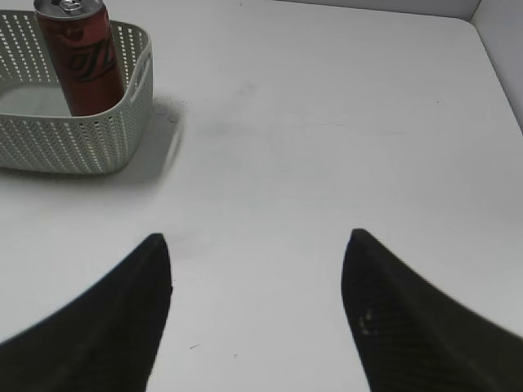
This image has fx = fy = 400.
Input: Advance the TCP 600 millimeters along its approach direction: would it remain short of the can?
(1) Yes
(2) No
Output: 2
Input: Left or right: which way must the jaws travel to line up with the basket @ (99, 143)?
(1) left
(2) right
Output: 1
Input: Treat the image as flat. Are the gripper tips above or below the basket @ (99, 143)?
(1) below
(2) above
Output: 1
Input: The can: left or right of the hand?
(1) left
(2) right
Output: 1
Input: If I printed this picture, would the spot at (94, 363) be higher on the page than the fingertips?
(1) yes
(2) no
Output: 2
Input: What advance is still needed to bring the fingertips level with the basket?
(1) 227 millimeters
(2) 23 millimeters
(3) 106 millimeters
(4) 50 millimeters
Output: 1
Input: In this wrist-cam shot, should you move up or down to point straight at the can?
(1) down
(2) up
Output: 2
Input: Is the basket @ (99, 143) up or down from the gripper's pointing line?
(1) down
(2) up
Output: 1
